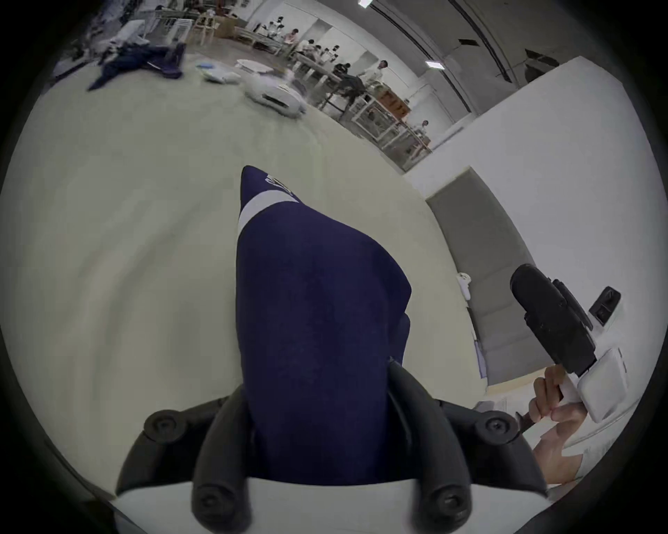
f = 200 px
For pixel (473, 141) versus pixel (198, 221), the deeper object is pixel (473, 141).
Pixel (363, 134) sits 321.9 centimeters from the camera.
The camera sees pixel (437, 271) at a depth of 62.5 centimeters.
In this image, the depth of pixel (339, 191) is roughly 41.5 centimeters.
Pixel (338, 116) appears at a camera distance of 232.4 centimeters.
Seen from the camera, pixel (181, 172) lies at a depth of 18.8 centimeters.
